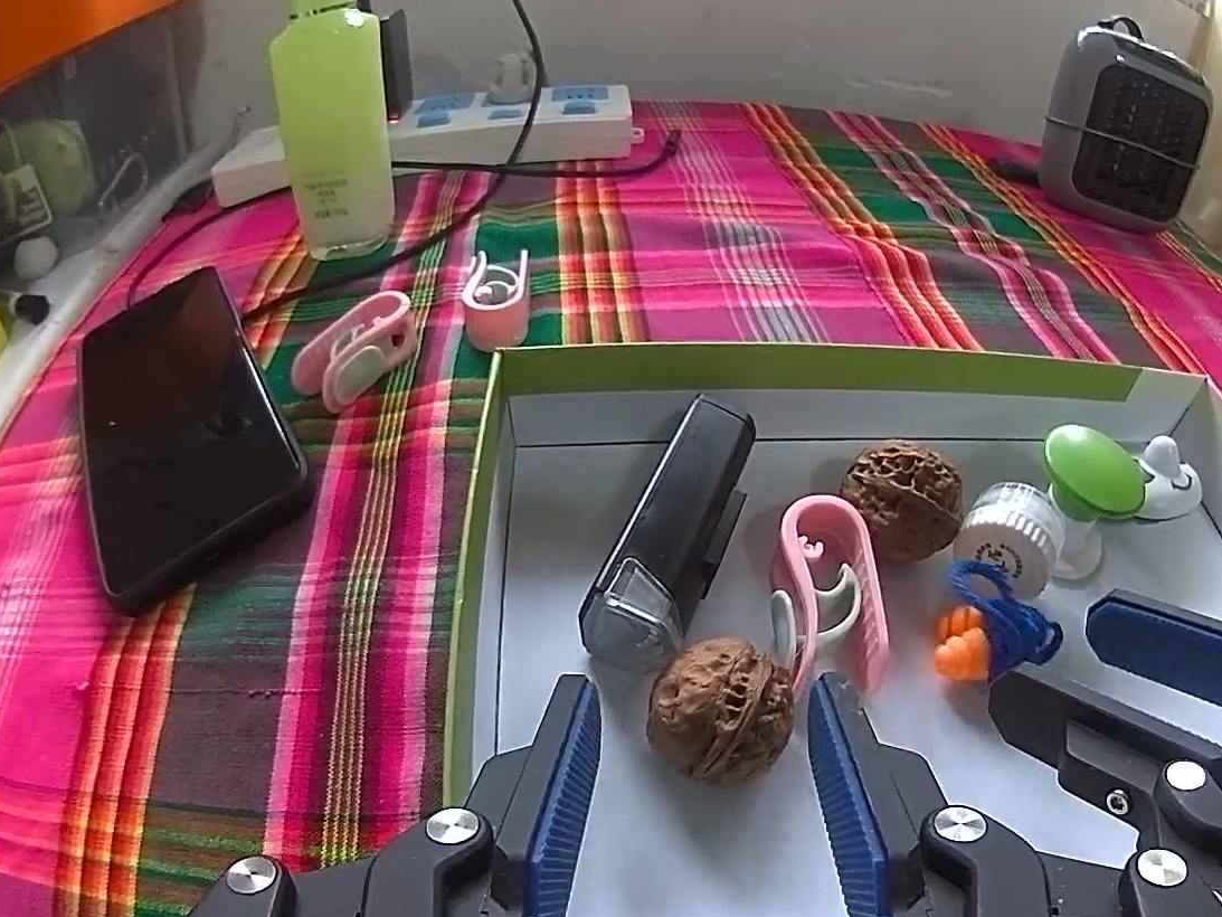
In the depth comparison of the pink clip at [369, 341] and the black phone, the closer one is the black phone.
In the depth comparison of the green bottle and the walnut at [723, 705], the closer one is the walnut.
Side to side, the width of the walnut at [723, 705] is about 2.7 cm.
